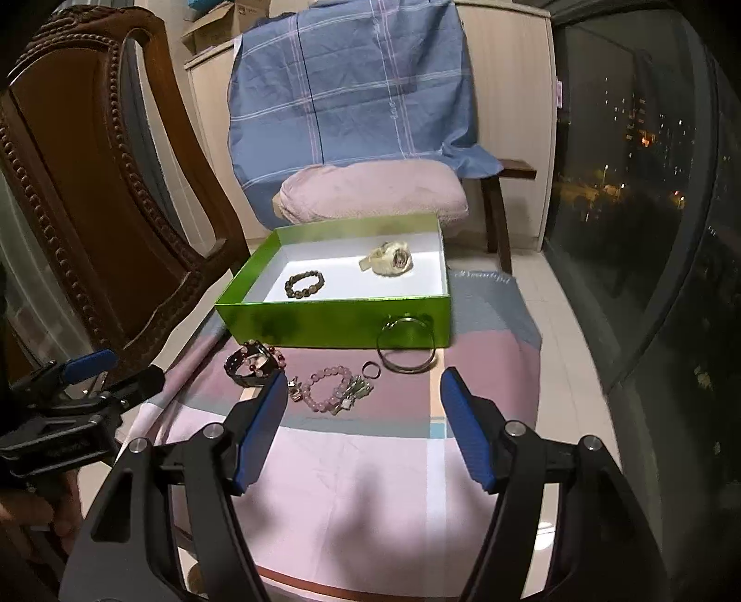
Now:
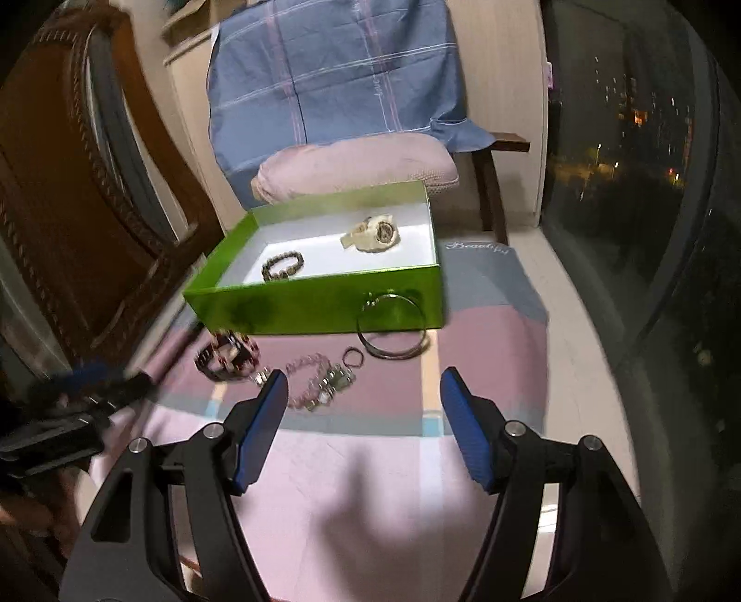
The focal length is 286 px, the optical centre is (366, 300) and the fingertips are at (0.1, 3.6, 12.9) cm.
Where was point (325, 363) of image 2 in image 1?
[347, 374]
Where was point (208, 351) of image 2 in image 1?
[236, 358]
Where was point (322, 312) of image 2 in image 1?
[344, 329]
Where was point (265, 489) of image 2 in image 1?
[292, 486]
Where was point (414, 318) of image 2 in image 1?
[425, 338]
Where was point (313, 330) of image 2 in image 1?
[336, 345]
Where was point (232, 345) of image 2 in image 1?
[261, 354]
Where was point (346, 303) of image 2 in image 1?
[366, 322]
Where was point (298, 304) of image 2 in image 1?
[322, 321]
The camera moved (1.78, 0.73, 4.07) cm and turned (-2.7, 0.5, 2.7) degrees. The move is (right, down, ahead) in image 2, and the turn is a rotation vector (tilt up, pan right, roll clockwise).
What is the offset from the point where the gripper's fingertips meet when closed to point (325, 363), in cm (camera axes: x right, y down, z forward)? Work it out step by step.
Match in image 1: (347, 374)
Lens distortion: small
Without the rotation = (347, 374) rotated by (2.7, -0.5, -2.7) degrees = (348, 361)
Parallax in x = 348 - 325 = 23 px
Pixels from centre = 348 - 366 = -18 px
Depth = (focal length * move right - pixels from centre * move ahead) / parallax = (286 * 1.78 - (-18) * 4.07) / 23 = (509.08 - (-73.26)) / 23 = 582.34 / 23 = 25.3 cm
Right of the camera = (x - centre x) * depth / focal length = (325 - 366) * 25.3 / 286 = -3.6 cm
Down from the camera = (y - centre y) * depth / focal length = (363 - 300) * 25.3 / 286 = 5.6 cm
From the fingertips = (right, down, depth) - fingertips = (-3.6, 5.6, 25.3) - (0.1, 3.6, 12.9) = (-3.7, 2.0, 12.4) cm
Between the fingers? no
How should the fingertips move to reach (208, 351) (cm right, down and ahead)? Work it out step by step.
Match in image 1: (236, 358)
Lens distortion: too large to triangulate
Depth ≈ 27.6 cm
Right of the camera ≈ -17.4 cm
Down from the camera ≈ 5.6 cm
From the fingertips = (right, down, depth) - fingertips = (-17.4, 5.6, 27.6) - (0.1, 3.6, 12.9) = (-17.5, 2.0, 14.7) cm
Between the fingers? no
